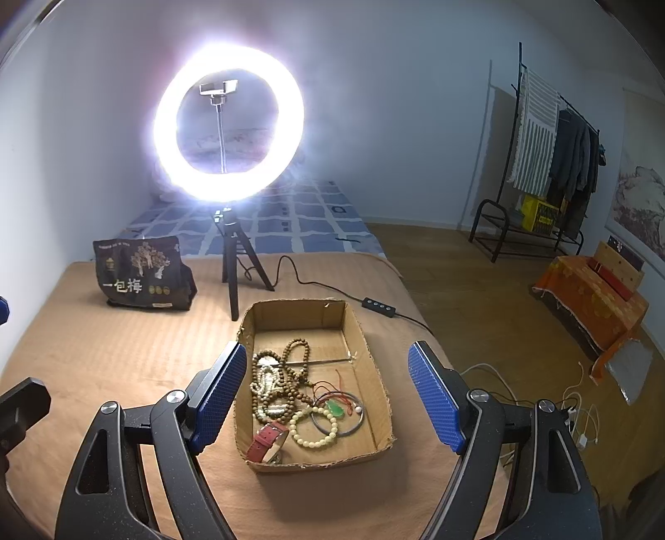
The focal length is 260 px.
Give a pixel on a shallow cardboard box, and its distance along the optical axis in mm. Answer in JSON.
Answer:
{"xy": [362, 347], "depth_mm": 359}

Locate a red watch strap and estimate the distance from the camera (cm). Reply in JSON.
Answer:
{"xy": [268, 443], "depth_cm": 21.8}

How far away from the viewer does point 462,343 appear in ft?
2.927

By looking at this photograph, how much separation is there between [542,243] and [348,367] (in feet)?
9.111

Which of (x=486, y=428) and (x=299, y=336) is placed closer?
(x=486, y=428)

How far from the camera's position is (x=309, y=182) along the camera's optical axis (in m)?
1.475

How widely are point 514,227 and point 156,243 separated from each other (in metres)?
2.046

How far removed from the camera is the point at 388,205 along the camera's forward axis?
1.817 m

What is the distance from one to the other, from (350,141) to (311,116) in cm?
30.2

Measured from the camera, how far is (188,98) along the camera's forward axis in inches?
11.68

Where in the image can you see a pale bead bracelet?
(314, 428)

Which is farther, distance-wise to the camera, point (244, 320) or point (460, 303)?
point (460, 303)

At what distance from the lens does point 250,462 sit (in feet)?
0.640

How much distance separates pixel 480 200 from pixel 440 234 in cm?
54.2

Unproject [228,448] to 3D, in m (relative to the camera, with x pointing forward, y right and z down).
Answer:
(0.252, -0.125, 0.217)

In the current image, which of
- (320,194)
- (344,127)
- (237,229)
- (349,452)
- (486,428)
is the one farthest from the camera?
(344,127)

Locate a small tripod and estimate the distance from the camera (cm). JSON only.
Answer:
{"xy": [232, 266], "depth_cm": 44.6}

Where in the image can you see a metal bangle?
[353, 424]

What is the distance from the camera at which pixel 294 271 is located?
614 millimetres

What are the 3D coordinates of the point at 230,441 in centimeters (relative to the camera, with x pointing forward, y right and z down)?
(26.1, -12.4, 21.1)

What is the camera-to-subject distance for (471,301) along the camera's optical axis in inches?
44.49

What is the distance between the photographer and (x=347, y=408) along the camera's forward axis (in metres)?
0.317

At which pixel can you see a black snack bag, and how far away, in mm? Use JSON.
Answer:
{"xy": [144, 274], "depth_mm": 418}
